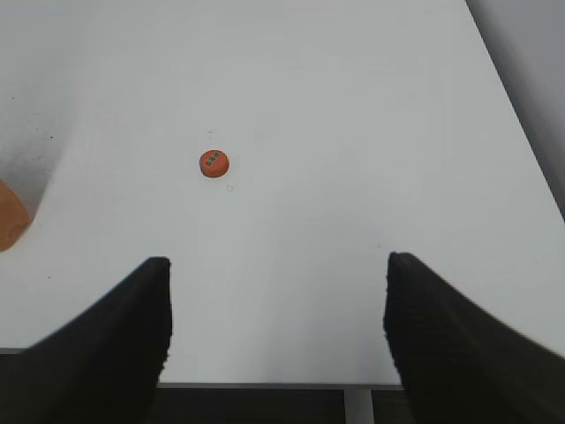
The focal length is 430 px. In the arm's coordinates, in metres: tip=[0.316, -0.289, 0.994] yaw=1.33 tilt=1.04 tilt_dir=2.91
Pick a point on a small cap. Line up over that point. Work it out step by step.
Small cap: pixel (214, 163)
Where the gripper would land: (282, 416)
Offset right in the image: about -0.063 m
Offset up in the image: about 0.223 m
Image right, in the arm's axes = (cos(yaw), sin(yaw)) = (cos(1.33), sin(1.33)) = (0.238, 0.971)
Image up, in the arm's axes = (-sin(yaw), cos(yaw)) = (-0.971, 0.238)
Move = offset right * image right + offset up * image up = -0.063 * (0.238, 0.971) + 0.223 * (-0.971, 0.238) = (-0.232, -0.008) m
New position = tip + move = (0.316, -0.289) + (-0.232, -0.008) = (0.084, -0.297) m
Distance to move = sqrt((-0.232)^2 + (-0.008)^2) = 0.232 m
Lined up before the move (within 0.02 m)? 0.232 >= 0.02, so no
